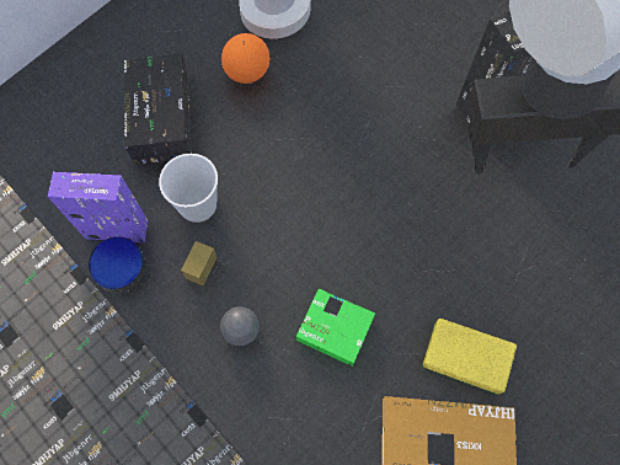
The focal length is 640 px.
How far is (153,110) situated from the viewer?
102.5cm

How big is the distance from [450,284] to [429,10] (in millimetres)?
500

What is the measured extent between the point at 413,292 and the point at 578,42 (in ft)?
1.693

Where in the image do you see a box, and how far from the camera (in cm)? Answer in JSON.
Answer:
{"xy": [99, 206], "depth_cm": 87.4}

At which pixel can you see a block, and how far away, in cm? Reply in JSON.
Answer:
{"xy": [199, 263], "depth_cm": 95.2}

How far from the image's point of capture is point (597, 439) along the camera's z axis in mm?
914

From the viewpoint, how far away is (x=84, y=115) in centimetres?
109.4

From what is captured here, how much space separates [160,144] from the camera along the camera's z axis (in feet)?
3.307

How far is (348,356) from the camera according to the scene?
0.920 metres

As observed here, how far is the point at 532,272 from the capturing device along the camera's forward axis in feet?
3.274

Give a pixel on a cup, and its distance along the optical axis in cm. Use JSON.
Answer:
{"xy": [191, 186], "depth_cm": 103.2}

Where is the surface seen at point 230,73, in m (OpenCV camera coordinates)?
(-0.134, -0.267, 1.072)

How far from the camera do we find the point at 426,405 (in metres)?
0.903

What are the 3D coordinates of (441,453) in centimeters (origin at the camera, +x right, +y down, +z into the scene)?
(17.1, 29.3, 88.1)

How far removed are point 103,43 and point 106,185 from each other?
415 mm

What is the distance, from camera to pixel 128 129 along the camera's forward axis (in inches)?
39.82
